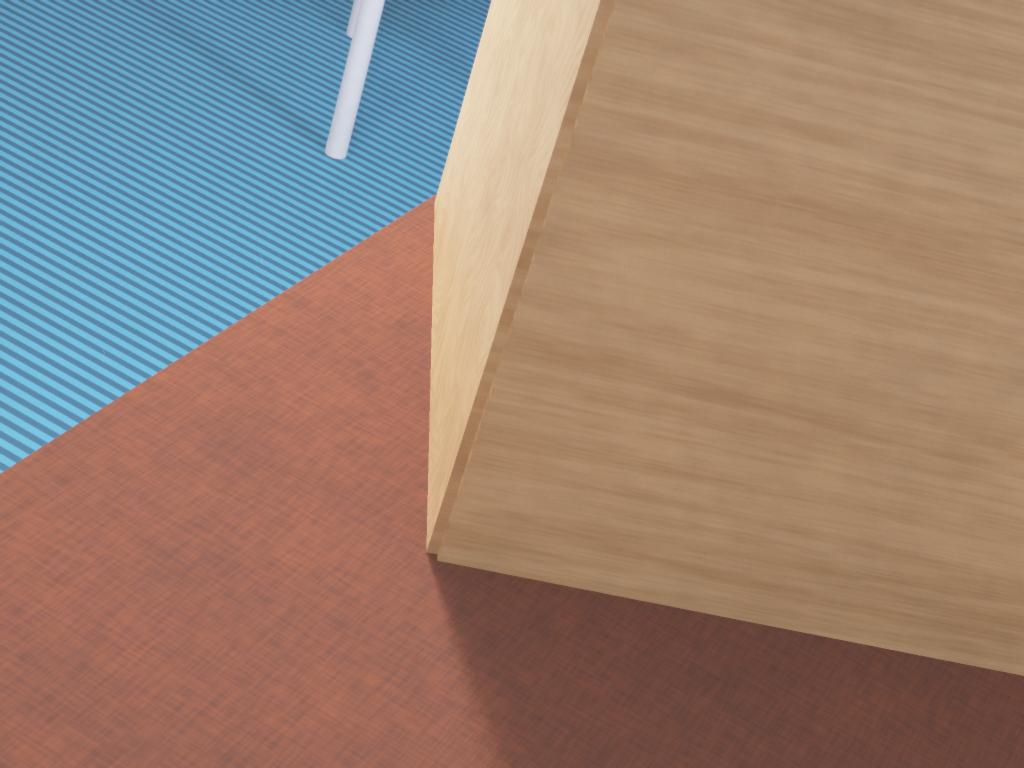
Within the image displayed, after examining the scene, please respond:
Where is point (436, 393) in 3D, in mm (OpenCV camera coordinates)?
(-29, 4, 735)

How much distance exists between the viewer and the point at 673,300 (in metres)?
0.612

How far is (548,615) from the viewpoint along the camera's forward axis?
0.661 metres

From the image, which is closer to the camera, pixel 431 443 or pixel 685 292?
pixel 685 292

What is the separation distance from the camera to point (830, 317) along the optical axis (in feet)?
2.025

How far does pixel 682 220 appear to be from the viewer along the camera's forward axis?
1.955 feet

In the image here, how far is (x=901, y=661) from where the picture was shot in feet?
2.275

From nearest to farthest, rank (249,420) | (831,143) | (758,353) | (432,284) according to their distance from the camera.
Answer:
(831,143) → (758,353) → (249,420) → (432,284)

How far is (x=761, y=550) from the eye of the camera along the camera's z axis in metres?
0.670

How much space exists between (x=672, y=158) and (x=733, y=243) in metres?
0.036

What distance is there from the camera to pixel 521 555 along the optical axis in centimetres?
66.9

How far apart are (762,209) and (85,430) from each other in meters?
0.252

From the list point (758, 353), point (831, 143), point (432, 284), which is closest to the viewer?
point (831, 143)

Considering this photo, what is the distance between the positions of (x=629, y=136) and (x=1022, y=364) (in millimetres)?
157

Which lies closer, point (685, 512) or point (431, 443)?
point (685, 512)

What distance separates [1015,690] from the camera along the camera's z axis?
697 mm

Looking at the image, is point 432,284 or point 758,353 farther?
point 432,284

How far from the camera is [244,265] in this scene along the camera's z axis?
219.3 cm

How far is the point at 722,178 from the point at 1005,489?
16.0cm

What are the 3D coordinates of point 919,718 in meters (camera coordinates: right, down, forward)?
(0.142, 0.117, 0.669)

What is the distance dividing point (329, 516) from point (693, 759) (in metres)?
0.153

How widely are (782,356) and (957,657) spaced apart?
15.2 cm

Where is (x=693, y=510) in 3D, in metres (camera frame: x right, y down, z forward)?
(0.062, 0.044, 0.660)
